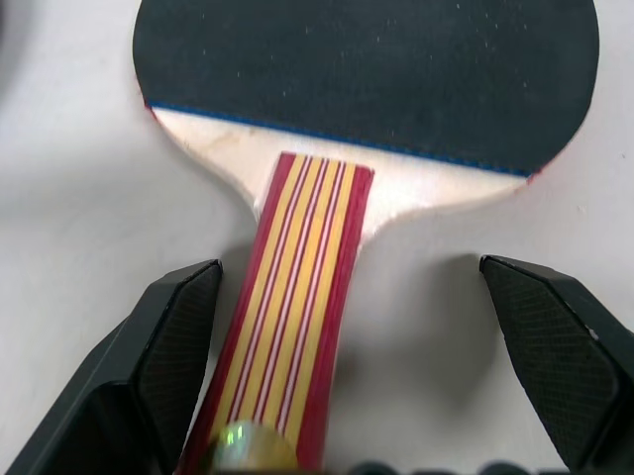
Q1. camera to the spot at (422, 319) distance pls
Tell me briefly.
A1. 0.103m from the camera.

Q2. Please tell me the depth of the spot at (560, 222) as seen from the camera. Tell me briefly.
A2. Close to 0.113m.

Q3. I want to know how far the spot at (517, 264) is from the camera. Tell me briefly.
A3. About 0.089m.

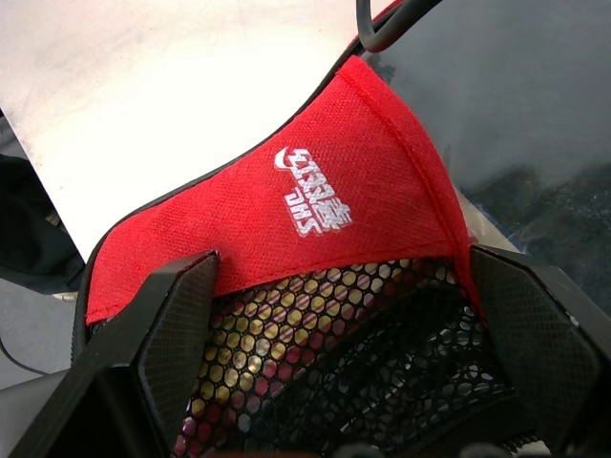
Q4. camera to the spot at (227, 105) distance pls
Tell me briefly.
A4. 0.181m from the camera.

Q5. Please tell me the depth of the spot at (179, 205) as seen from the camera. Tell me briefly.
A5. Close to 0.118m.

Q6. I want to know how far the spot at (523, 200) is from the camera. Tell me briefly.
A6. About 0.123m.

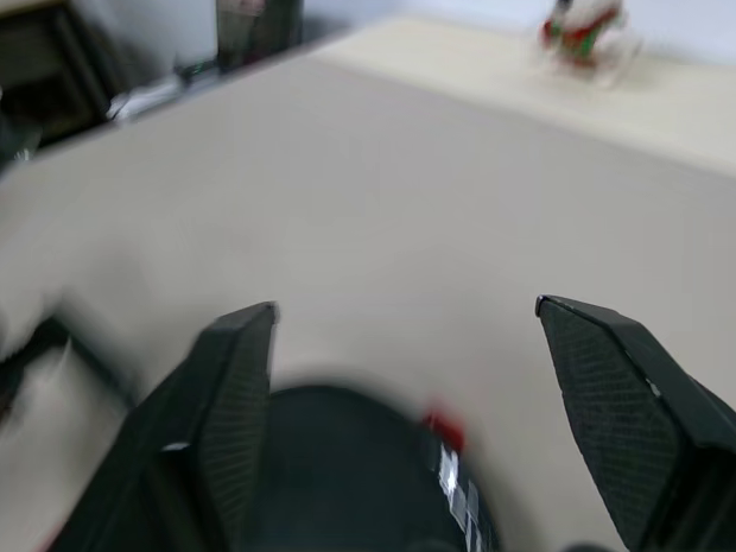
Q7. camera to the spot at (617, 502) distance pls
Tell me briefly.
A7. 0.074m from the camera.

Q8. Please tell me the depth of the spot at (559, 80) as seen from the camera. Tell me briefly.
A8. Close to 0.505m.

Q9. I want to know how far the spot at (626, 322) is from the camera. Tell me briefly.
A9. About 0.080m.

